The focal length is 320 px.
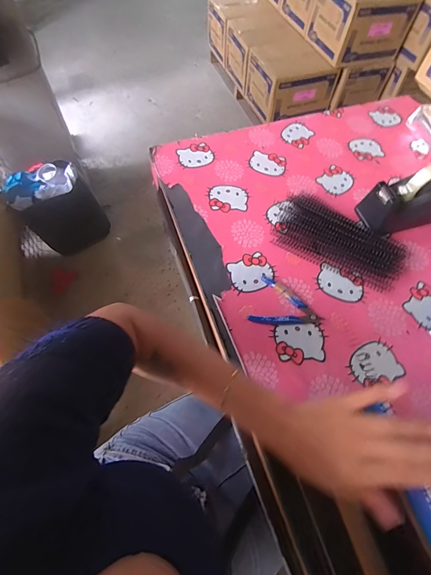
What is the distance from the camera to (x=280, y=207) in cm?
64.0

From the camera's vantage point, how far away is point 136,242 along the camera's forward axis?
168.3 cm

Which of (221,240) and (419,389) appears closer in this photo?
(419,389)

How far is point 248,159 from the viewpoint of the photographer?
70.7cm

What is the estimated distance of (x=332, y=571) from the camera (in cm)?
39.4

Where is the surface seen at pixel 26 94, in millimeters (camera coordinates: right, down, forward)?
(-709, -729, 1195)

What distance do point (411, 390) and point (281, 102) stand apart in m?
1.83

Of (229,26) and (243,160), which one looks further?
(229,26)

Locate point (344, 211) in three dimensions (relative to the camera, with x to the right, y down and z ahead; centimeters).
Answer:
(26.8, -16.0, 64.3)

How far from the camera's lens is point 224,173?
0.69m

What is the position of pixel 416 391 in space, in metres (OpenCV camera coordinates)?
(0.312, 0.159, 0.493)

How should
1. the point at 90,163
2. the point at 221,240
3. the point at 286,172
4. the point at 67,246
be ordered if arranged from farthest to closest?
1. the point at 90,163
2. the point at 67,246
3. the point at 286,172
4. the point at 221,240

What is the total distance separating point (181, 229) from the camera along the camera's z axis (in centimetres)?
61.1

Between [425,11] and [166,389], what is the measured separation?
235.5 cm

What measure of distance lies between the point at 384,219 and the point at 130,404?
1108mm

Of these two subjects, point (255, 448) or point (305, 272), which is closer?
point (255, 448)

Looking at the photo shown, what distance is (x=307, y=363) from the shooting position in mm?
504

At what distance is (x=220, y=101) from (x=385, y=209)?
2174 mm

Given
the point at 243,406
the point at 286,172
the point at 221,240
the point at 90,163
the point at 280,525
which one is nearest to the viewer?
the point at 243,406

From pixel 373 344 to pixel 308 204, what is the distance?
30.2 cm

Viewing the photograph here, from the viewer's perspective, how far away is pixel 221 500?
0.57 m

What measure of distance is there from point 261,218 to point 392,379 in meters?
0.36

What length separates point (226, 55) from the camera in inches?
87.05
